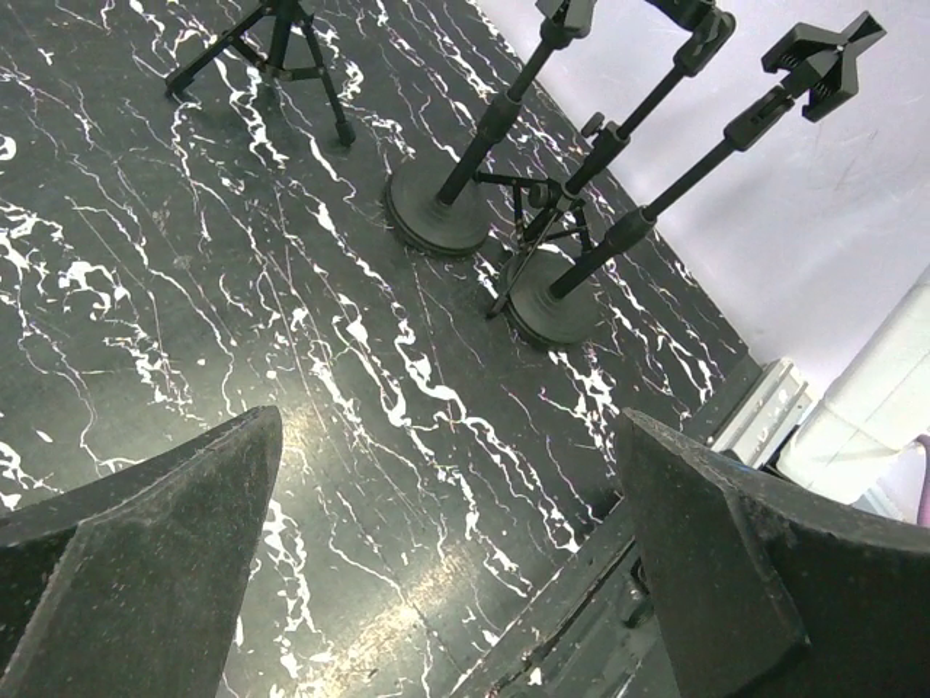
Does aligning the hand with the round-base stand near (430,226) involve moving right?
No
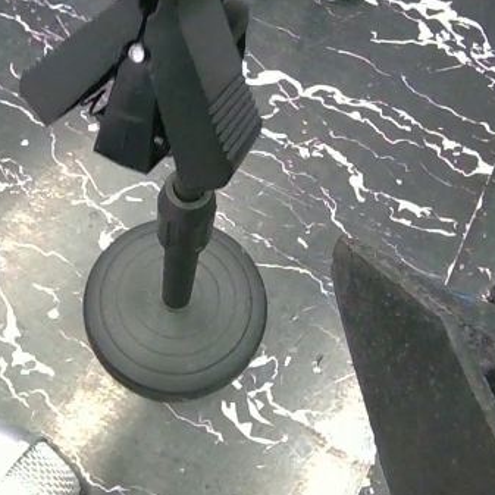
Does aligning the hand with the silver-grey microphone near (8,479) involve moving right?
No
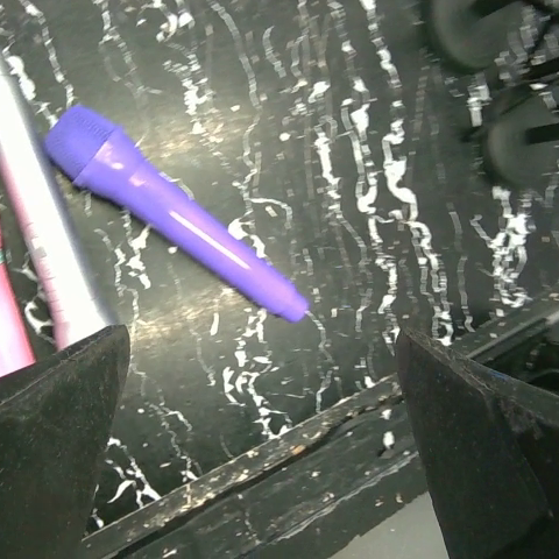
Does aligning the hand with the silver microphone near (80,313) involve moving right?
No
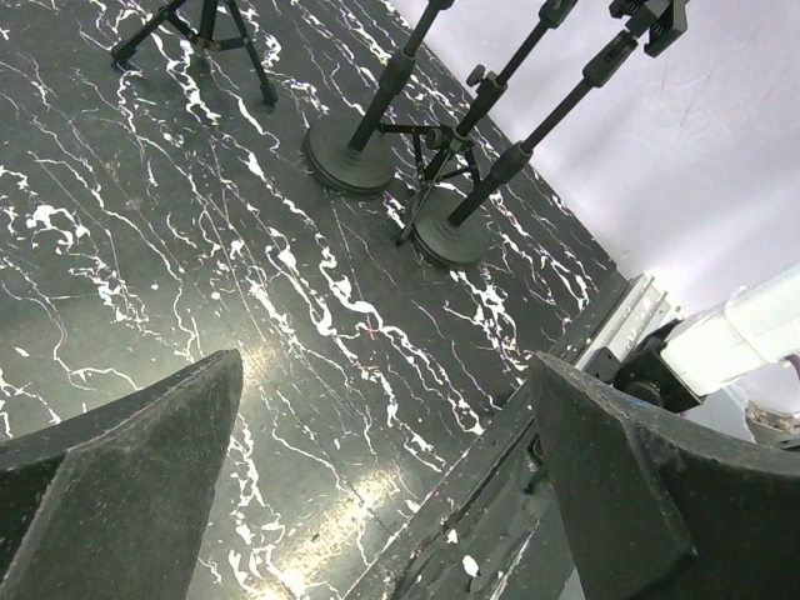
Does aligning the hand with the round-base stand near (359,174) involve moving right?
No
